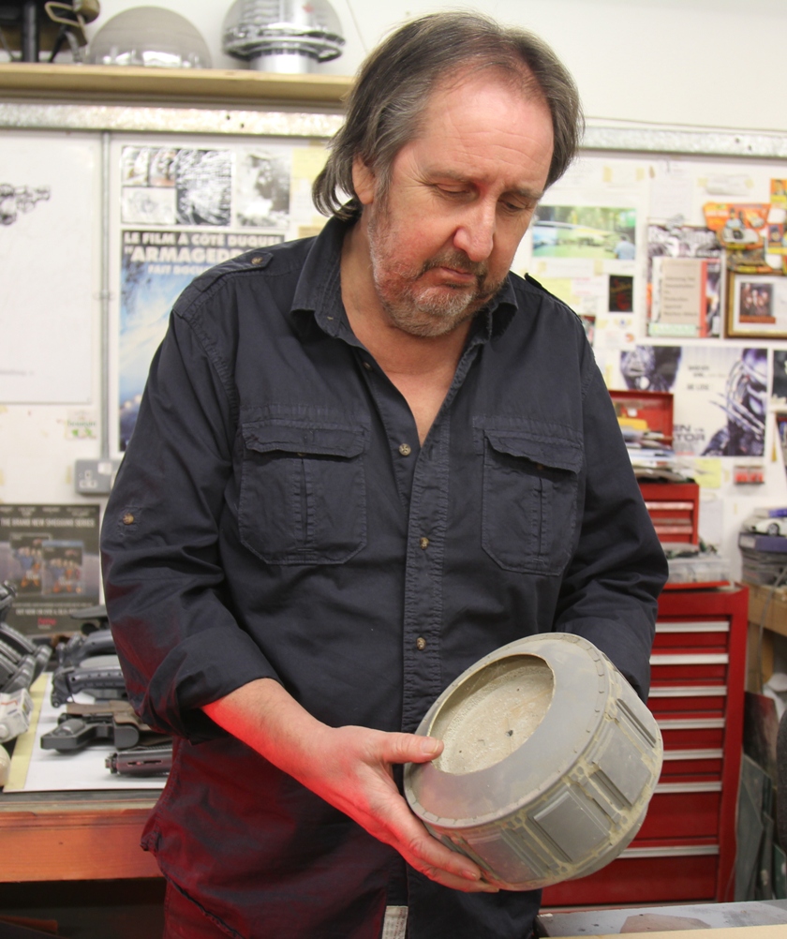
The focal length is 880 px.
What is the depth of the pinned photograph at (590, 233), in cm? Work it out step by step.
Opposite edges: (532, 230), (635, 234)
Actual size ≈ 30.8 cm
Size in pixels = √((635 − 532)² + (234 − 230)²) = 103 px
Depth = focal length × actual size ÷ size in pixels = 880 × 30.8 ÷ 103 = 263.1 cm
